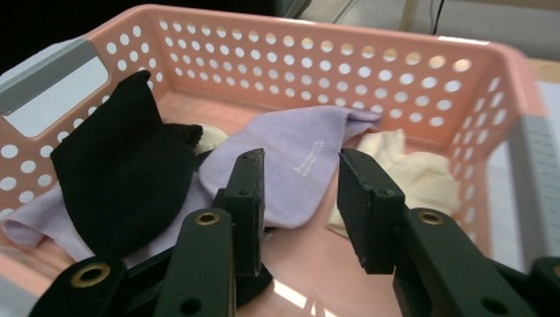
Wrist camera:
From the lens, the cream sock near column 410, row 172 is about 18.4cm away.
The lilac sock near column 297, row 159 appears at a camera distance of 21.0cm.
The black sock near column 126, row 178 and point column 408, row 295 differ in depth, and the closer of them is point column 408, row 295.
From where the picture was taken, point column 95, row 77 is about 33.6cm away.
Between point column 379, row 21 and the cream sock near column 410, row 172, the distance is 185.7cm.
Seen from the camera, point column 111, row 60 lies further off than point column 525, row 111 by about 10.2cm.
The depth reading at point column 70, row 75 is 34.3cm.
